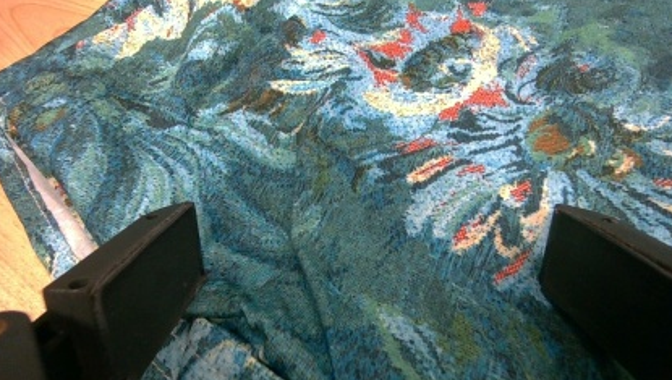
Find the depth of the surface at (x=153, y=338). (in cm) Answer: About 6.7 centimetres
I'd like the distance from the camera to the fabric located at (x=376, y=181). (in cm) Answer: About 11.1 centimetres
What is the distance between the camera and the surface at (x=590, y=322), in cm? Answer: About 7.1 centimetres
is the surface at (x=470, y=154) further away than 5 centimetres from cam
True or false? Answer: True
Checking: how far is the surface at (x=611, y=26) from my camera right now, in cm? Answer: About 13.9 centimetres
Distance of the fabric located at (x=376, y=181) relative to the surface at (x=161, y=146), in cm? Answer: About 7.3 centimetres
